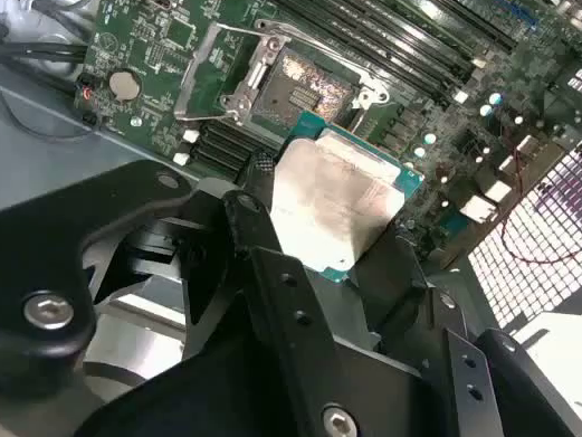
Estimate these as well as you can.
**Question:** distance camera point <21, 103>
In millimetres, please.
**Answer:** Around 304 mm

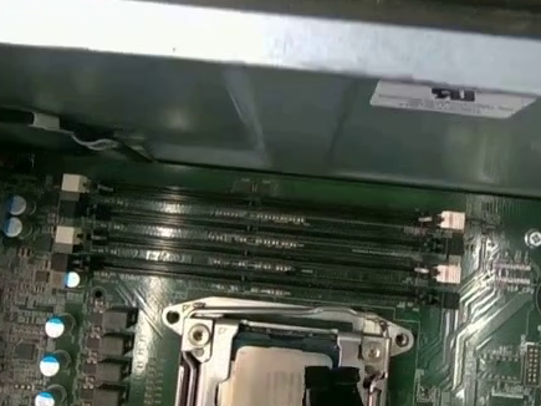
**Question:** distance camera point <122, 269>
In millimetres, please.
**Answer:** Around 204 mm

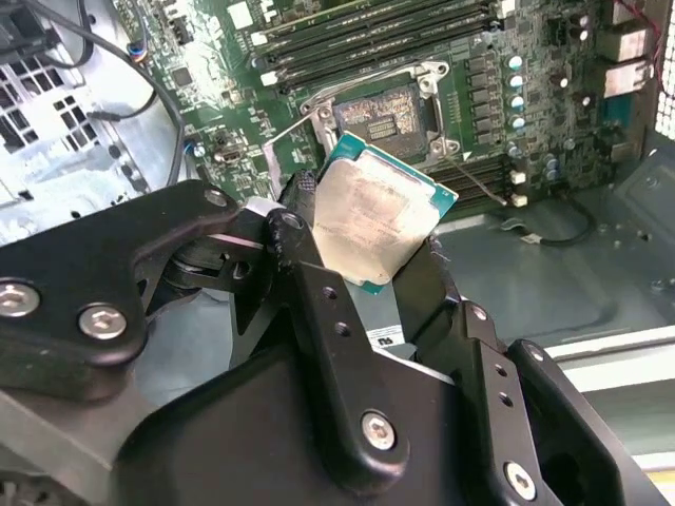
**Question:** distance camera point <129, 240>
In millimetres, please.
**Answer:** Around 77 mm

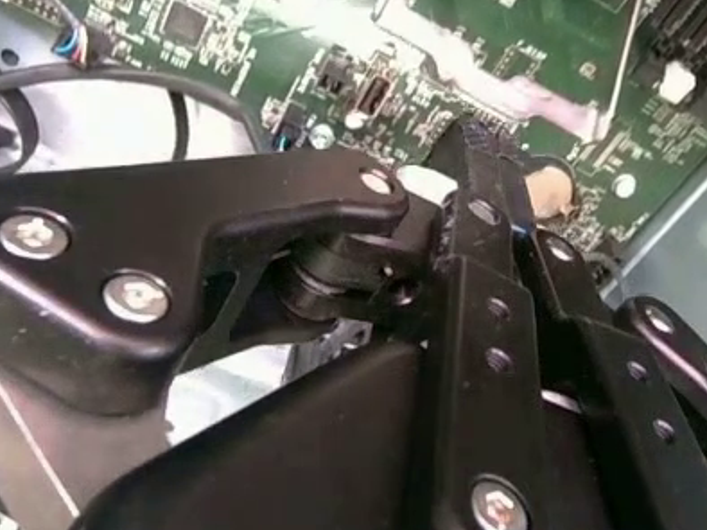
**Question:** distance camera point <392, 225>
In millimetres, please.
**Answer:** Around 114 mm

